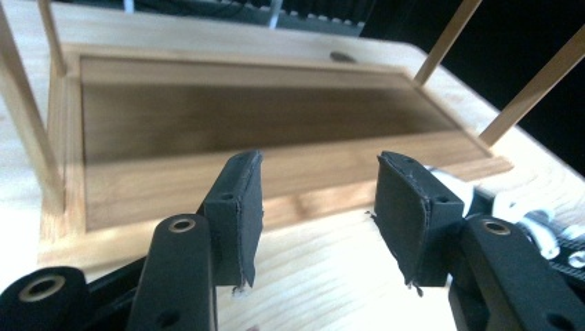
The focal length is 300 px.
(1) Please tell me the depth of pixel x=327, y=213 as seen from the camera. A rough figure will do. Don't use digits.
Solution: twenty-three centimetres
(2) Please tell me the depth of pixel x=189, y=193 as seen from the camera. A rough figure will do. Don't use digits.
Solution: twenty-one centimetres
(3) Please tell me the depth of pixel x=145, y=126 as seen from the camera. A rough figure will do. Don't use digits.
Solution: twenty-four centimetres
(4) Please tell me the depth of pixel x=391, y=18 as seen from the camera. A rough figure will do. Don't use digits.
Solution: one hundred forty centimetres
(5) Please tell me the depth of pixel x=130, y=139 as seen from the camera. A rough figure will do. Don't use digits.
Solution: twenty-two centimetres
